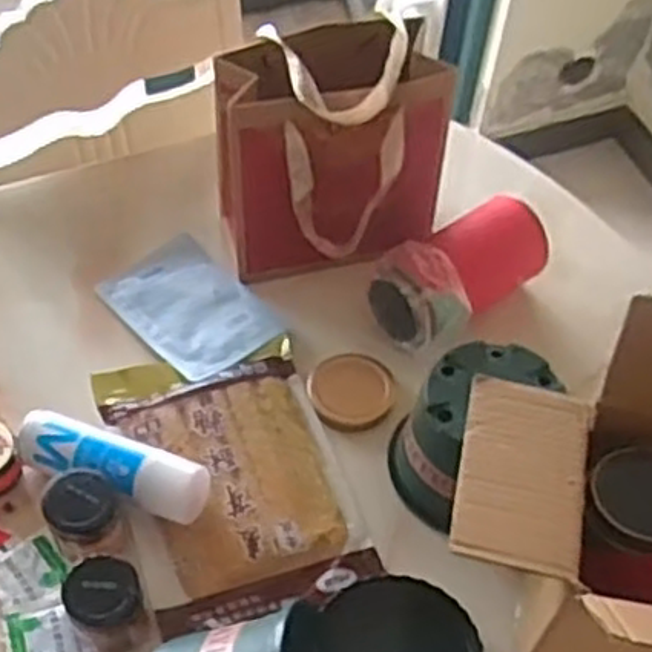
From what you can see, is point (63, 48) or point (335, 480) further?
point (63, 48)

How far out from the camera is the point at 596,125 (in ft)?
7.32

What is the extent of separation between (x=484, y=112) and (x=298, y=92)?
131.7cm

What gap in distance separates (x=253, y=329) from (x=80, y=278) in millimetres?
197

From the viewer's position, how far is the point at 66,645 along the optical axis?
700mm

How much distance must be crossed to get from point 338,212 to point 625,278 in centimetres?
29.0

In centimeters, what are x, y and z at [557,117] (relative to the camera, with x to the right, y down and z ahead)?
(48.3, -42.7, 217.7)

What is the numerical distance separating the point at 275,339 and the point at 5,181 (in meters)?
0.38

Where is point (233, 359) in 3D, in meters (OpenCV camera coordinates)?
(-0.085, 0.032, 0.870)

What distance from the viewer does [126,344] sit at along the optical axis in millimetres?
902

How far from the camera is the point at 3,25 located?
0.98m

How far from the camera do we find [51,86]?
3.348 ft

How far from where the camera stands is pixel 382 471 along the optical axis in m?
0.82

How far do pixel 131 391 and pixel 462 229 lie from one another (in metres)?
0.33

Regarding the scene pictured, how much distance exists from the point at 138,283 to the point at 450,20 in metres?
1.28

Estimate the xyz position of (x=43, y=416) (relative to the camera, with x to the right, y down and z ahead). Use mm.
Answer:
(-237, 76, 777)

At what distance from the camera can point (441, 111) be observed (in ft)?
2.87

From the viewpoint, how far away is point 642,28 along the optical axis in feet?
6.63

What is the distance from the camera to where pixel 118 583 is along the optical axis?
2.198 feet
